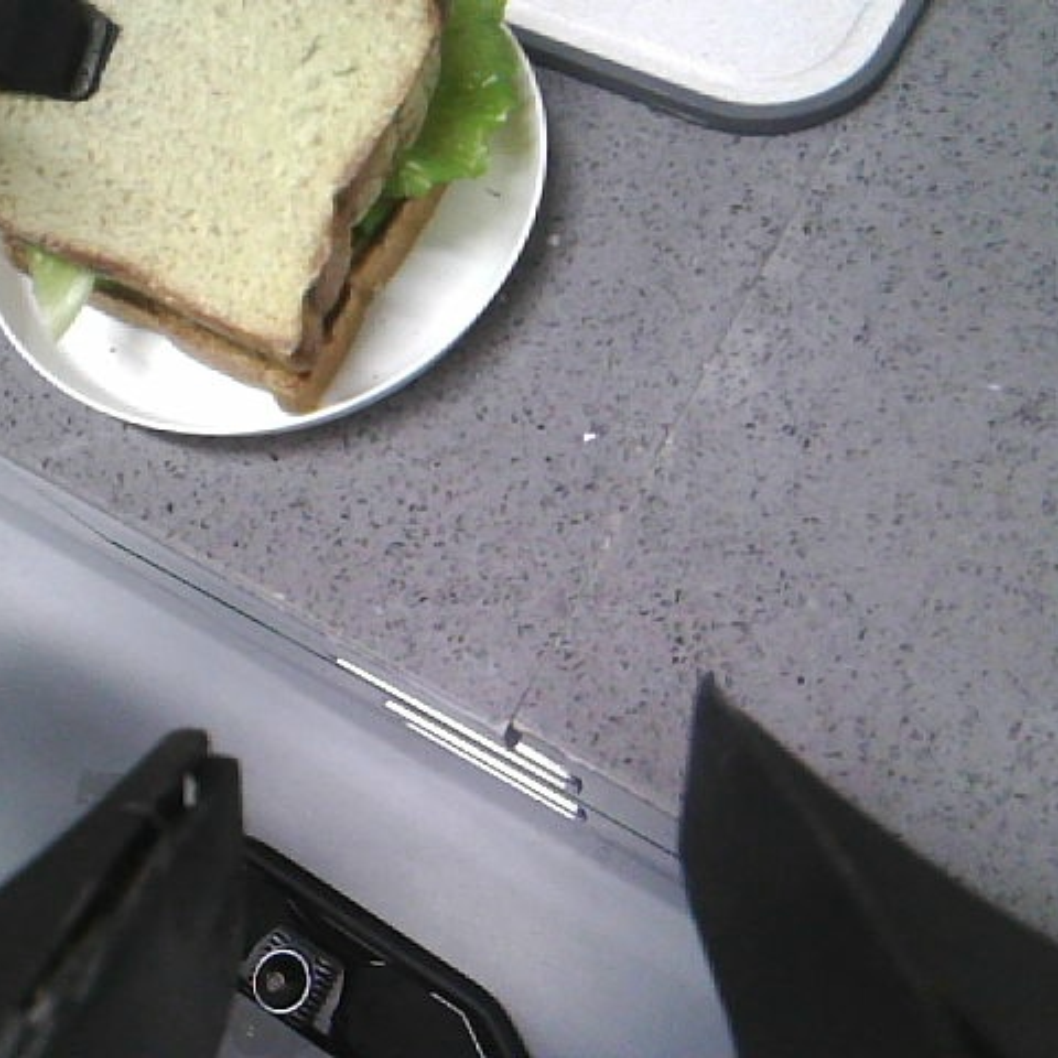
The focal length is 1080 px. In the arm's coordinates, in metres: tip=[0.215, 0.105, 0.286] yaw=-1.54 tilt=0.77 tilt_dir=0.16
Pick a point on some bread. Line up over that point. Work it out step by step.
Bread: at (243, 131)
Spot straight below the gripper: (598, 952)
Gap right in the picture ≈ -0.064 m
Gap up in the picture ≈ 0.186 m
Picture right, in the arm's axes = (cos(yaw), sin(yaw)) = (cos(-1.54), sin(-1.54)) = (0.031, -1.000)
Picture up, in the arm's axes = (-sin(yaw), cos(yaw)) = (1.000, 0.031)
Move = gap right × picture right + gap up × picture up = -0.064 × (0.031, -1.000) + 0.186 × (1.000, 0.031) = (0.184, 0.070) m
Target = tip + move = (0.215, 0.105) + (0.184, 0.070) = (0.399, 0.175) m
Length of the move = √(0.184² + 0.070²) = 0.197 m
Lined up before moving (within 0.02 m)? 0.197 ≥ 0.02, so no
